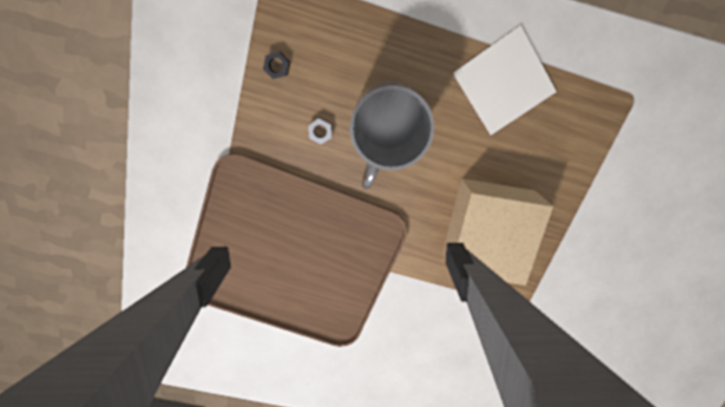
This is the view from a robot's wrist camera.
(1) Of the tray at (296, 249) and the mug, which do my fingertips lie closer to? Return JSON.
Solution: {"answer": "mug"}
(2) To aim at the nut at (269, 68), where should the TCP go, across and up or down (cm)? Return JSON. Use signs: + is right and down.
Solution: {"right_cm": -9.2, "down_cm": -6.0}
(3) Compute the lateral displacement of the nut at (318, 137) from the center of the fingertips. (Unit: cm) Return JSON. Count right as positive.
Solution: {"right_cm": -4.2}
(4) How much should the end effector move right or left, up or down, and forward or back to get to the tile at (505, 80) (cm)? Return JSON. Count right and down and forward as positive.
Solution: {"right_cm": 17.2, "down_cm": -4.6, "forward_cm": 31.8}
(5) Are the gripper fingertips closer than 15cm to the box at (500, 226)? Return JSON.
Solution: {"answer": false}
